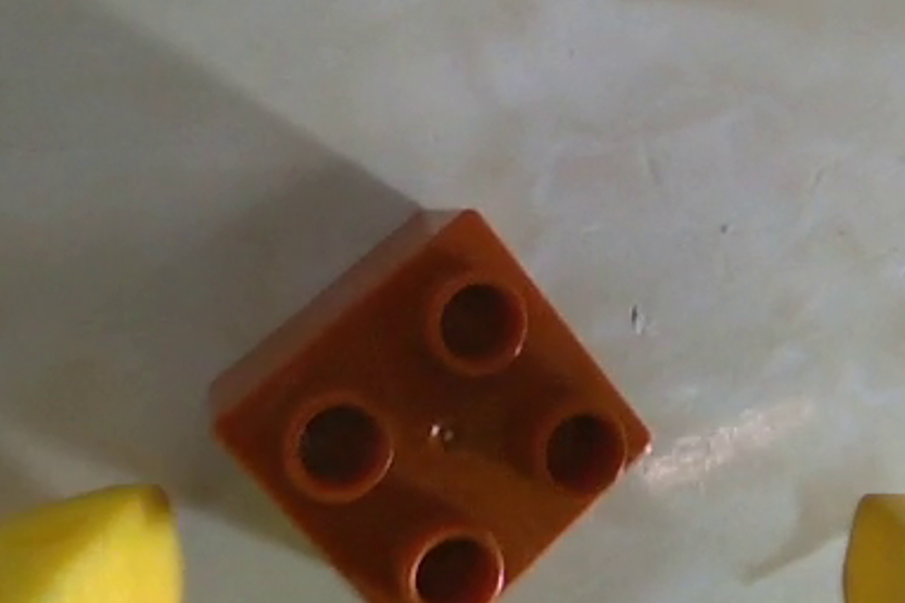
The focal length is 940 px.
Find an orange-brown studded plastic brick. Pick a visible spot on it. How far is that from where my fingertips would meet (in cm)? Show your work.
Where the fingertips would meet: pixel (512, 538), depth ≈ 9.4 cm
Orange-brown studded plastic brick: pixel (428, 421), depth ≈ 8.7 cm
Ahead = object depth − fingertip depth = 8.7 − 9.4 = -0.7 cm
Right of the fingertips ≈ -0.8 cm
Down from the fingertips ≈ -1.4 cm
Distance = √(ahead² + right² + down²) = √((-0.7)² + (-0.8)² + (-1.4)²) = 1.8 cm
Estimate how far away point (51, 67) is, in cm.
9.5
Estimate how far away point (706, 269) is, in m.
0.119
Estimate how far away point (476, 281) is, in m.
0.085
